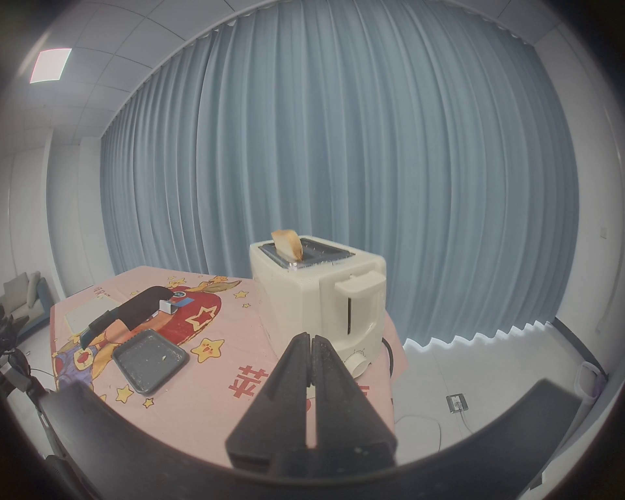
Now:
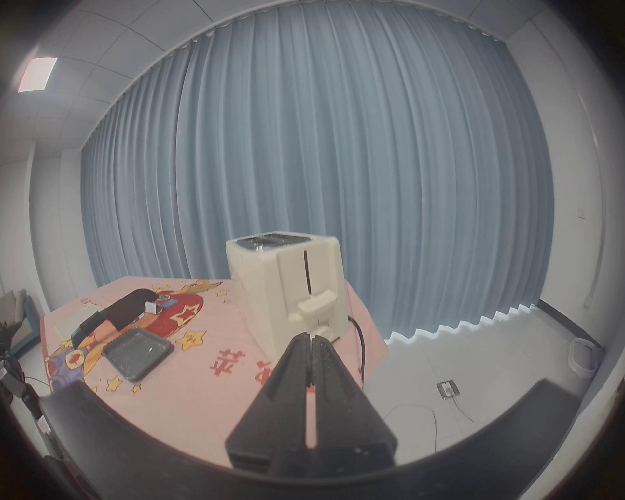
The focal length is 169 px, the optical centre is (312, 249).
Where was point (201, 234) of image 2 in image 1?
[219, 226]
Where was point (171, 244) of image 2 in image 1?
[189, 235]
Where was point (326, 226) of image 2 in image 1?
[350, 226]
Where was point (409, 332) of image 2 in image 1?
[424, 340]
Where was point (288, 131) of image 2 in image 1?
[314, 123]
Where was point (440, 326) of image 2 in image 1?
[456, 337]
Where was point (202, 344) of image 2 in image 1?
[220, 357]
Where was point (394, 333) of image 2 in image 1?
[408, 340]
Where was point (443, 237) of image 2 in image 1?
[469, 246]
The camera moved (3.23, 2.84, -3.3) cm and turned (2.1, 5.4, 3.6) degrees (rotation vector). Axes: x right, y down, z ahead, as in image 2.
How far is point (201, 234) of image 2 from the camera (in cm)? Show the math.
Same point in image 1: (219, 226)
Lens distortion: too large to triangulate
Depth ≈ 108.3 cm
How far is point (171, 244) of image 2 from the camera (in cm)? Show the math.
Same point in image 1: (189, 235)
Lens distortion: too large to triangulate
Depth ≈ 110.4 cm
